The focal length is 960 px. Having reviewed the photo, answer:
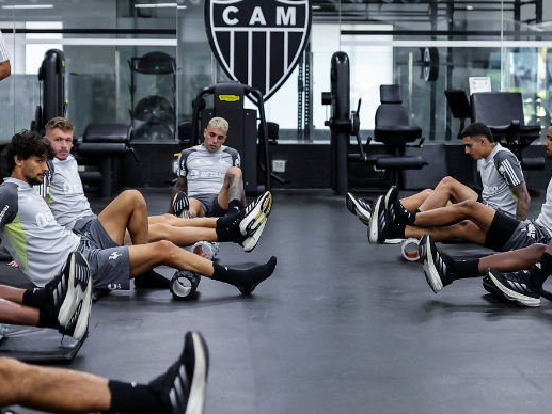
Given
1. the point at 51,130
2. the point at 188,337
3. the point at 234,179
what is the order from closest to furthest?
the point at 188,337, the point at 51,130, the point at 234,179

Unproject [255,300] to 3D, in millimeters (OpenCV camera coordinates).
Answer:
(-101, 452, 4694)

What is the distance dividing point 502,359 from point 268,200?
7.88ft

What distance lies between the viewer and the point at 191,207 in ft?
19.9

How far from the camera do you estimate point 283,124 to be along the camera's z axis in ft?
38.5

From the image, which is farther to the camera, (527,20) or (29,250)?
(527,20)

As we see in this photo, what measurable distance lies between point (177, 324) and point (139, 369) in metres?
0.77

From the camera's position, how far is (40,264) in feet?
13.0

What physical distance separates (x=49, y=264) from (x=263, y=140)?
16.6 ft

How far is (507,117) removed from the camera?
10.7 m

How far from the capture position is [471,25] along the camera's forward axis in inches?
464

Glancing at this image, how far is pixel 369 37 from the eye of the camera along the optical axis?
38.8 feet

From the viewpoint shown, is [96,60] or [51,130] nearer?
[51,130]

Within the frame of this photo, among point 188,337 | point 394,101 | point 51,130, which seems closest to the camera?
point 188,337

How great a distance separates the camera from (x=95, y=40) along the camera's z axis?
11509 millimetres

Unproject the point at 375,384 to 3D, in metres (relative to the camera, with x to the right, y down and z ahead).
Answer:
(0.32, 0.58, 3.22)

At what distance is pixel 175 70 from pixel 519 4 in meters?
4.23

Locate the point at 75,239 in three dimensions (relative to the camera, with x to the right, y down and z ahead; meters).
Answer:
(-0.86, 0.14, 4.09)

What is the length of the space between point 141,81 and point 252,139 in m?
2.72

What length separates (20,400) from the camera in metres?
2.31

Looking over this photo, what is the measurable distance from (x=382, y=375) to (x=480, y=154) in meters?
3.24

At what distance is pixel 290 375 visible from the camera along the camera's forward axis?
10.9 ft
